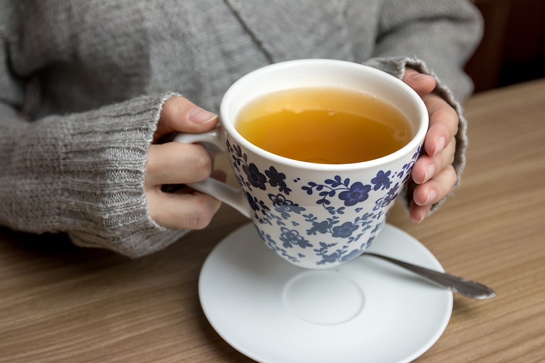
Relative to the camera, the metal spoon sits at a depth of 427 mm.
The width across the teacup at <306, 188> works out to 111 mm.
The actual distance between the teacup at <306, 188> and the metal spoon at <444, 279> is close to 117 mm.
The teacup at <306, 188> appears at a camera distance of 365 mm.
